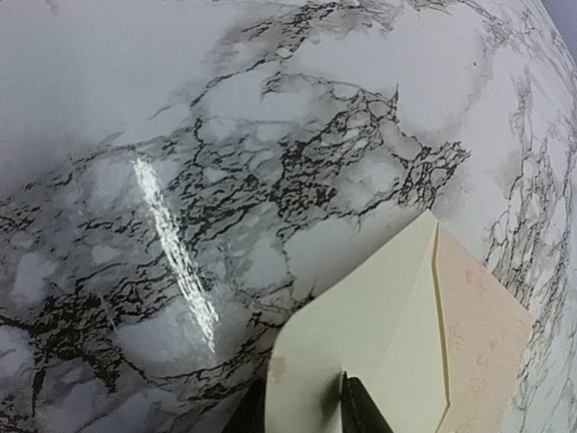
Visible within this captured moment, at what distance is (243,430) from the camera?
0.212ft

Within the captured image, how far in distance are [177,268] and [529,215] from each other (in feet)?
0.724

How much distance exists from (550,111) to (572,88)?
0.633 ft

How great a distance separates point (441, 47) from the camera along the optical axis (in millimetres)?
180

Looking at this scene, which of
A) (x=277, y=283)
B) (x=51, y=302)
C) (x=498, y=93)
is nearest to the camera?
(x=51, y=302)

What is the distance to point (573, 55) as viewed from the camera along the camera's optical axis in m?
0.444

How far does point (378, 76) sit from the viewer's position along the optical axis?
0.479 feet

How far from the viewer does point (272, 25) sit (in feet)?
0.411

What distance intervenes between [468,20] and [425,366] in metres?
0.254

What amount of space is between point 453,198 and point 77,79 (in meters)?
0.167

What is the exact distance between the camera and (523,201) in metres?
0.189

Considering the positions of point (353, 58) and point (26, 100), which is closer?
point (26, 100)

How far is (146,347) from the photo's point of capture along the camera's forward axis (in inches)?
3.37

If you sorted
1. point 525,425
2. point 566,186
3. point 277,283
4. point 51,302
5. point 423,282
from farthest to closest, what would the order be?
point 566,186 → point 525,425 → point 423,282 → point 277,283 → point 51,302

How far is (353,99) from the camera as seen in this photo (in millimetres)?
136

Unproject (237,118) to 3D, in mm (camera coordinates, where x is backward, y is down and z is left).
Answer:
(-111, -33, 18)

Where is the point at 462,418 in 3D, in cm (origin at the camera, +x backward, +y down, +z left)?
(-13.1, 10.1, -8.5)

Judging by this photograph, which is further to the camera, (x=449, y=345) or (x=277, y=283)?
(x=449, y=345)

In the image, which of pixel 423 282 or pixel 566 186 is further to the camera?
pixel 566 186

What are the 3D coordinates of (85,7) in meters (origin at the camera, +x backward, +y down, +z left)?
(-0.093, -0.076, 0.076)

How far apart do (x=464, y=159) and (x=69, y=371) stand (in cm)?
19.6

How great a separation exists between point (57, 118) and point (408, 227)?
136 mm

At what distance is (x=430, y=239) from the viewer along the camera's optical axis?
0.453ft
